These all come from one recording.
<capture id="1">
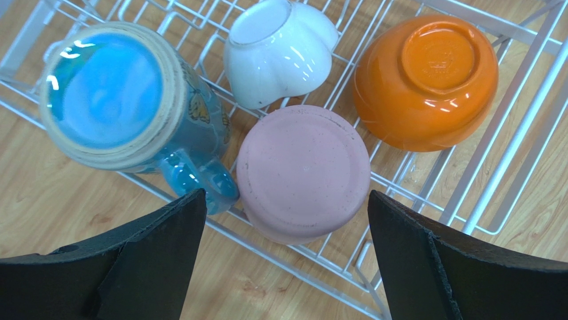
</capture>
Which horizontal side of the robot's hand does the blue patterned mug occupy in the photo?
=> left
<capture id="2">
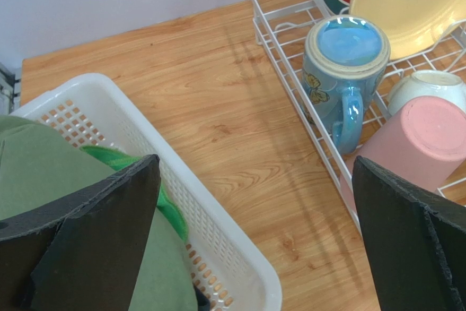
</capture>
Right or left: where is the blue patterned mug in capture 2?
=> right
